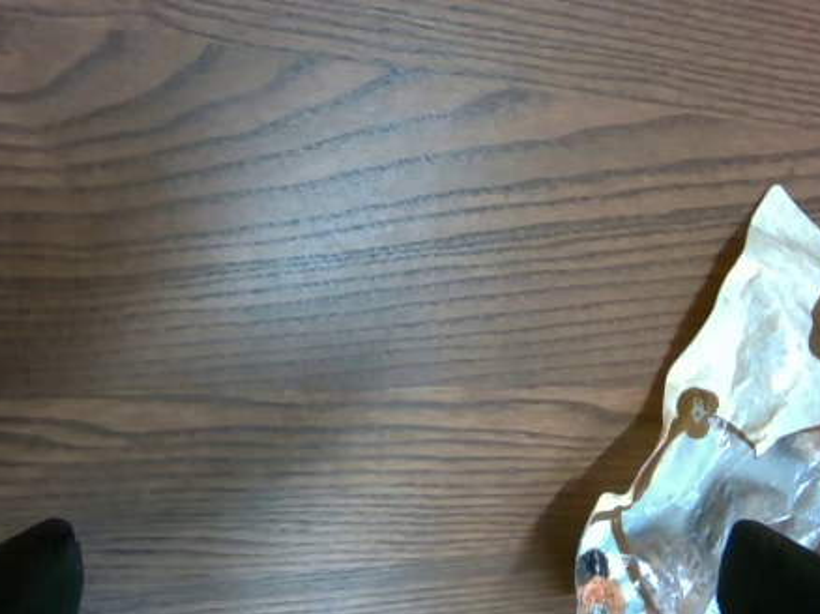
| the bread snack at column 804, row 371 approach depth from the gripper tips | 16.0 cm |
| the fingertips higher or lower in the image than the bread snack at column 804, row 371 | lower |
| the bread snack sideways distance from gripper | right: 18.1 cm |
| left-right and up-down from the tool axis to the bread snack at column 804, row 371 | right: 18.1 cm / down: 5.7 cm |
